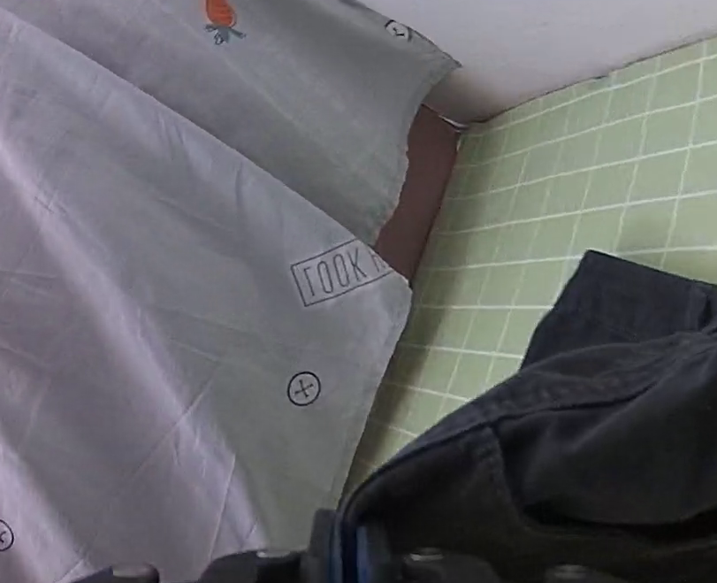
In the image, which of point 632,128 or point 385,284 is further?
point 385,284

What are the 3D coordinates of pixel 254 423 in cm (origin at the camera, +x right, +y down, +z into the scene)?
(-8.4, 10.5, 51.8)

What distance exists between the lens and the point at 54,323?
18.03 inches

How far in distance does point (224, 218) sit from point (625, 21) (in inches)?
13.41

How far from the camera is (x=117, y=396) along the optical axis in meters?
0.479

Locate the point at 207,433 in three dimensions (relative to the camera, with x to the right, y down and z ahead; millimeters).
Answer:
(-118, 109, 494)

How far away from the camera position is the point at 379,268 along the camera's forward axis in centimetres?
54.5

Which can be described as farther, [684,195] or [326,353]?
[326,353]

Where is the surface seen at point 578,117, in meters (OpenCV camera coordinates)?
(0.181, -0.147, 0.512)

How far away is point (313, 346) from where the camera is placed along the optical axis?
0.547 meters

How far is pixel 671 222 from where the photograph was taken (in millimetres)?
377

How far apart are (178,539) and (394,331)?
0.252 m

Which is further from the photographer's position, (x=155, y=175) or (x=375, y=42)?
(x=375, y=42)

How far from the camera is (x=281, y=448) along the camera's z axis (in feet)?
1.757

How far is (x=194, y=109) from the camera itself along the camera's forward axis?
0.493 metres

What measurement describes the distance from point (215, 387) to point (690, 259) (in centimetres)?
35.1

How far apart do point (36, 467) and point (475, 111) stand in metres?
0.529

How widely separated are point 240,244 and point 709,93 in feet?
1.196

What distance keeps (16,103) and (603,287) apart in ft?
1.398

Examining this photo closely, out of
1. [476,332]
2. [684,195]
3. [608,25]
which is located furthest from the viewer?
[476,332]

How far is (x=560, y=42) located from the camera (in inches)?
19.37

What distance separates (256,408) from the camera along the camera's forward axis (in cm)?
52.1

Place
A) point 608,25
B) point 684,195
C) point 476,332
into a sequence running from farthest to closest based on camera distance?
1. point 476,332
2. point 608,25
3. point 684,195
